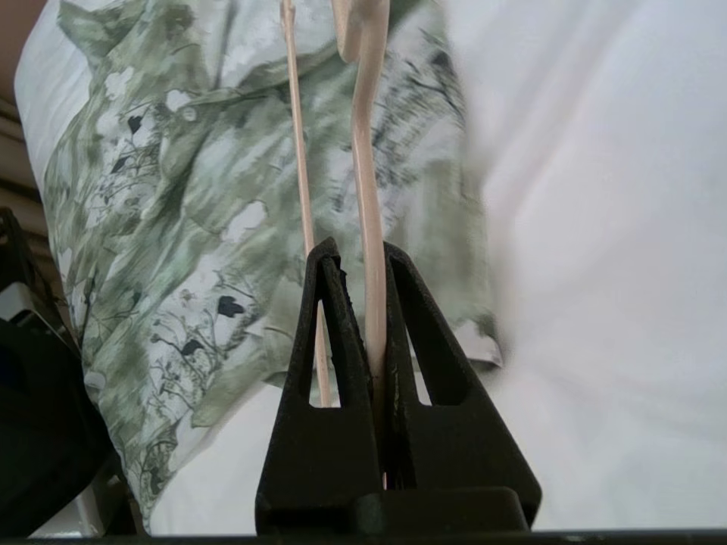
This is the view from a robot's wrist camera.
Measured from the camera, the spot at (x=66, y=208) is 52.8 cm away.
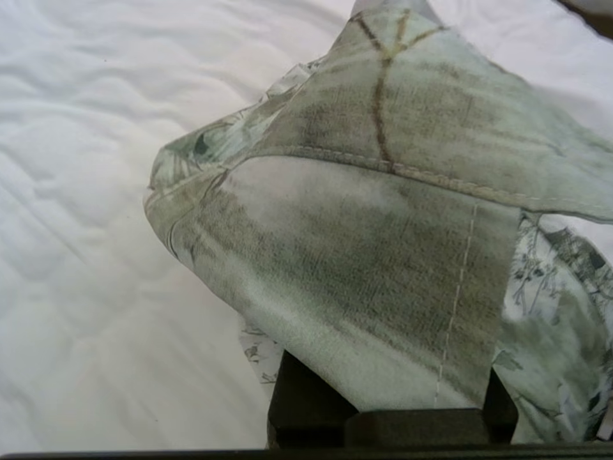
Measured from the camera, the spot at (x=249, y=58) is 41.2 cm away.
